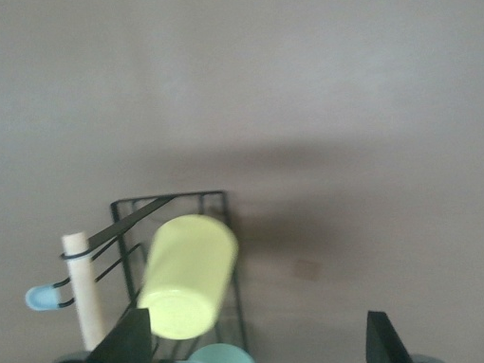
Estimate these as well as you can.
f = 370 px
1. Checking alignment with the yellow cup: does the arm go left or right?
Left
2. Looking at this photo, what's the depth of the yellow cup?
0.295 metres
